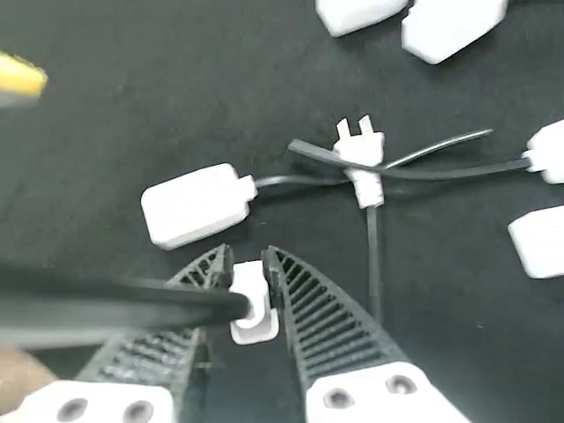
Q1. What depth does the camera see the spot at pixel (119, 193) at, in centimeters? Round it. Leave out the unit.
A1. 24

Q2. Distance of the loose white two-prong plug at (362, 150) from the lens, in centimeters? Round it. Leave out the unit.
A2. 22

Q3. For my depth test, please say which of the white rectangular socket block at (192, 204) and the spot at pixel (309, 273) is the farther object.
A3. white rectangular socket block at (192, 204)

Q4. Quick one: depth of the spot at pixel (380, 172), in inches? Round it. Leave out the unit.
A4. 8

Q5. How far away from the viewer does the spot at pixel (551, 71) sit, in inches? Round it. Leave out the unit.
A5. 9

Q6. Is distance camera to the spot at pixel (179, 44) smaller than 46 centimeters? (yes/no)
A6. yes

